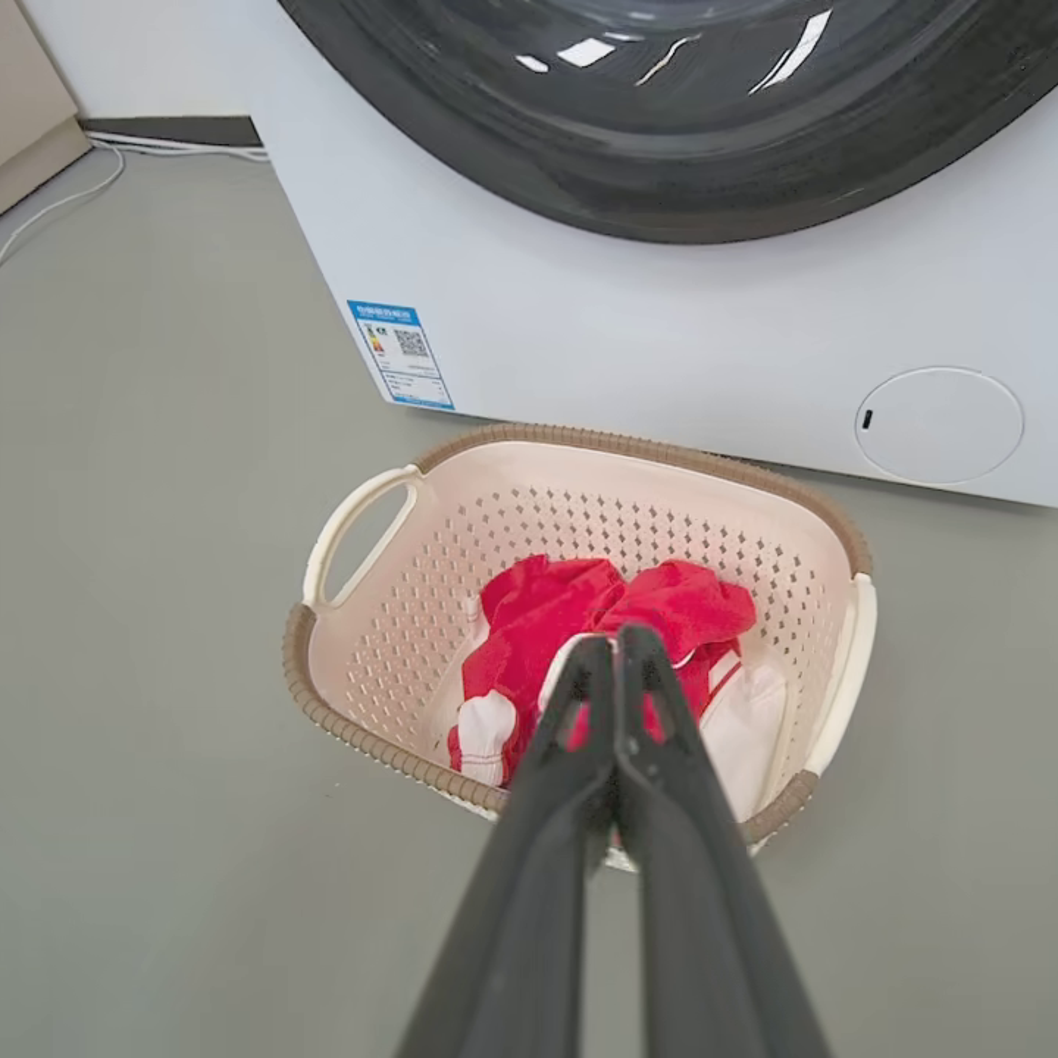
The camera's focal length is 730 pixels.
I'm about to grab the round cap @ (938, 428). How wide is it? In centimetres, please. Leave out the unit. 11.3
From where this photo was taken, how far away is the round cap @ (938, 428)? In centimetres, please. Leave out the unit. 51.8
